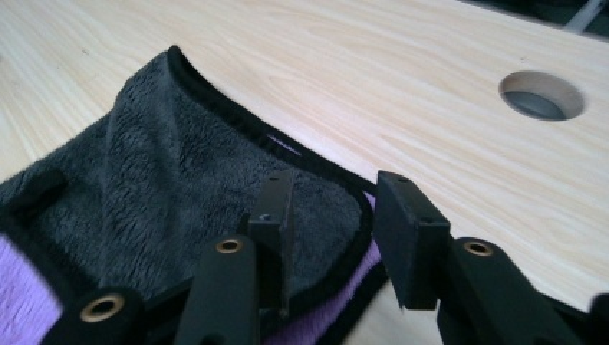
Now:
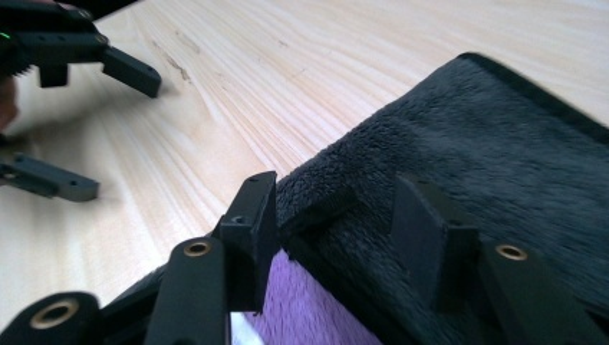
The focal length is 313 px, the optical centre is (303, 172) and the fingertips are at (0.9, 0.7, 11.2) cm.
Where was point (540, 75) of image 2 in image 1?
[277, 71]
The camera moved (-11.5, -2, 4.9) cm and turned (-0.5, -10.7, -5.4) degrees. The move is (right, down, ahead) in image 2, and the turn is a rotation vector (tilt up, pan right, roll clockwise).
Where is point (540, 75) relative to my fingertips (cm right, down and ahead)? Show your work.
In image 1: (277, 71)
Lens distortion: small
With the camera's turn undone = (277, 71) rotated by (0.5, 10.7, 5.4) degrees = (345, 68)
Disparity in x = 345 - 540 = -195 px
Pixels from centre = 345 - 303 = 42 px
Depth = (focal length * move right - pixels from centre * move ahead) / disparity = (313 * (-11.5) - 42 * 4.9) / (-195) = (-3599.5 - 205.8) / (-195) = -3805.3 / (-195) = 19.5 cm
Right of the camera = (x - centre x) * depth / focal length = (540 - 303) * 19.5 / 313 = 14.8 cm
Down from the camera = (y - centre y) * depth / focal length = (75 - 172) * 19.5 / 313 = -6.0 cm
Offset = (right, down, depth) - fingertips = (14.8, -6.0, 19.5) - (0.9, 0.7, 11.2) = (13.9, -6.7, 8.3) cm
Between the fingers? no
